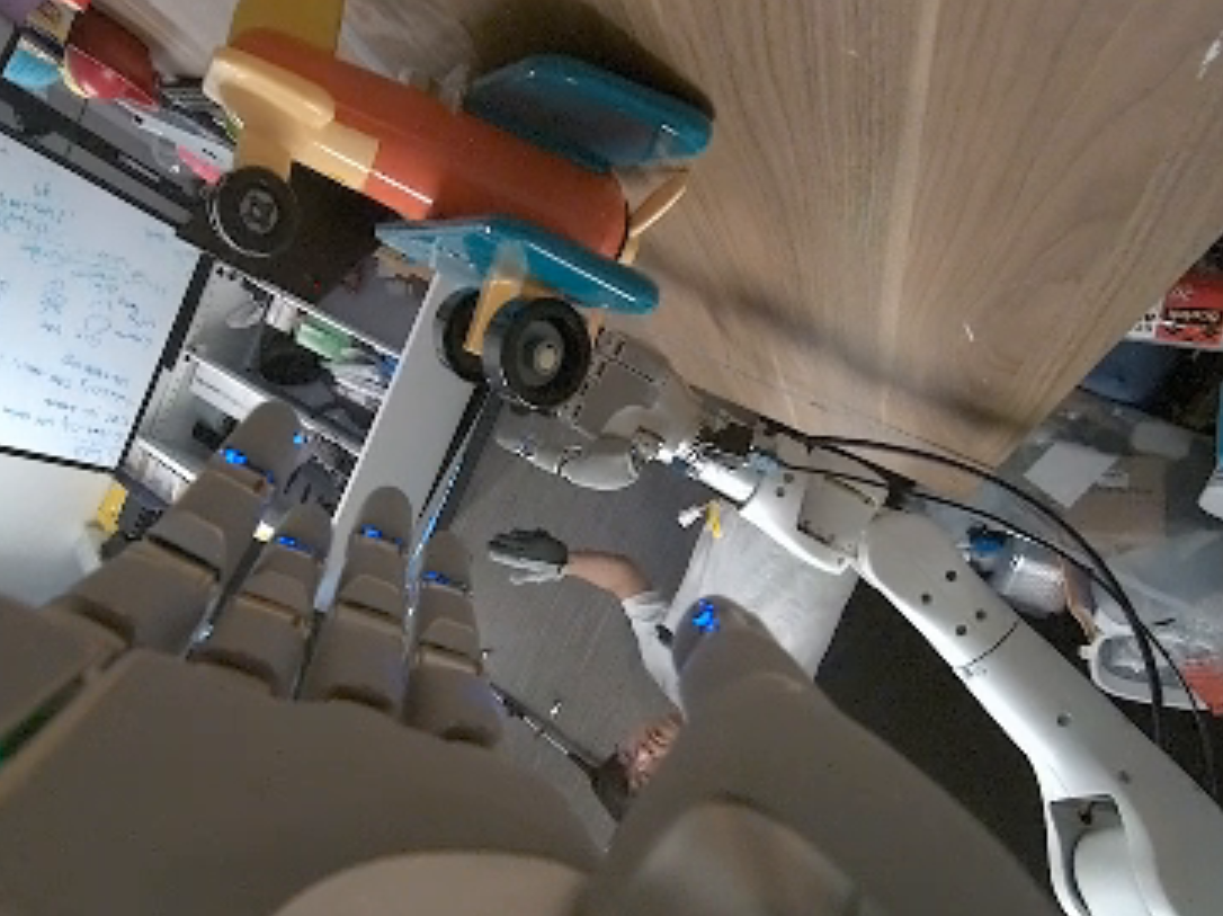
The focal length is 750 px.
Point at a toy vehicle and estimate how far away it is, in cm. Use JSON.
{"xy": [491, 177], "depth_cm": 41.3}
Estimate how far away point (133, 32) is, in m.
0.885
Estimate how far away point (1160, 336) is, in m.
1.333
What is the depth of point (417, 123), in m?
0.394
